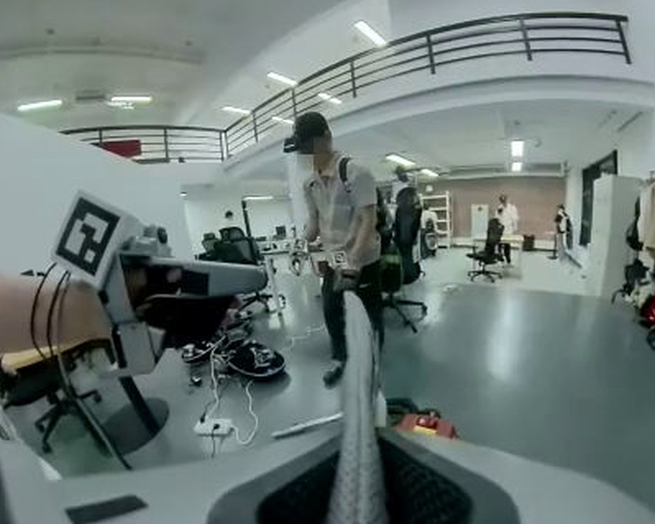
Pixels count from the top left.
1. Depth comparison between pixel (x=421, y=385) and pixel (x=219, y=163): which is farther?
Pixel (x=219, y=163) sits farther back.
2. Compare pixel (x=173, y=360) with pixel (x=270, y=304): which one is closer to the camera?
The nearer one is pixel (x=173, y=360).
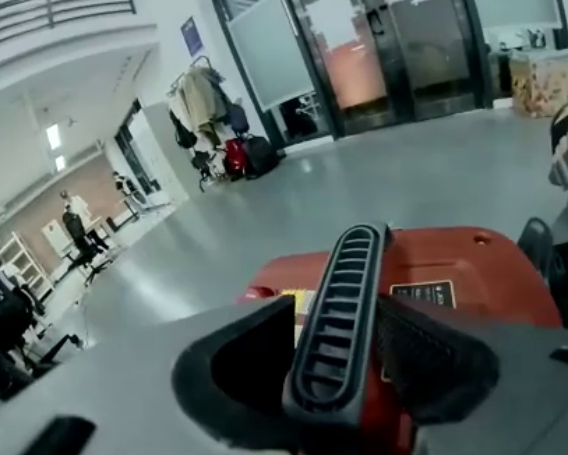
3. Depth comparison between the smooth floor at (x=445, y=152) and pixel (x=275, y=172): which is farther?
Pixel (x=275, y=172) sits farther back.
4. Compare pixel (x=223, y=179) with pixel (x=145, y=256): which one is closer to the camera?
The nearer one is pixel (x=145, y=256).
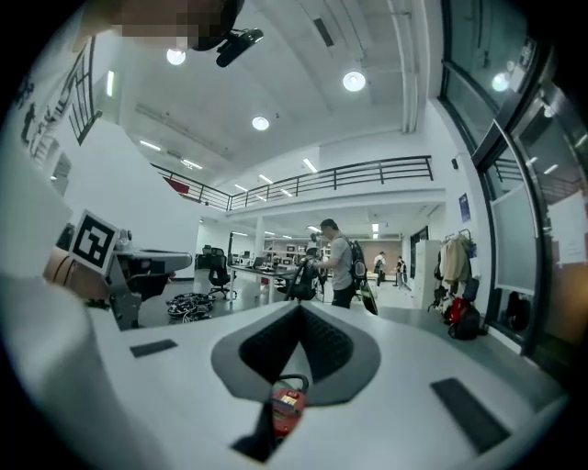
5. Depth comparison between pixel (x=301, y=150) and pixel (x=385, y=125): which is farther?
Pixel (x=301, y=150) sits farther back.
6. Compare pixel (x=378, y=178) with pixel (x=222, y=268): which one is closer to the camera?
The nearer one is pixel (x=222, y=268).
